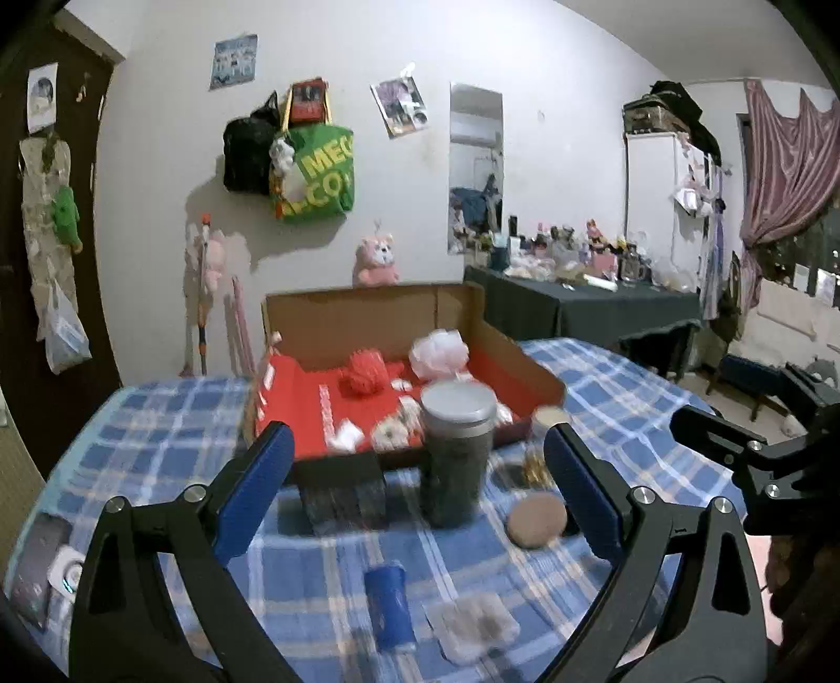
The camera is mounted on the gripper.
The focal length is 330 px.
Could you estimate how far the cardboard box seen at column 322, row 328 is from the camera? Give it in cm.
50.5 cm.

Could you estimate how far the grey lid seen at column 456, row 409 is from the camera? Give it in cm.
21.9 cm.

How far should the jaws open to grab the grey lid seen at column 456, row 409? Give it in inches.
2.0 in.

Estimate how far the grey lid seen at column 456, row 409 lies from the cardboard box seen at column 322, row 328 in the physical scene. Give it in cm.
34.4 cm.

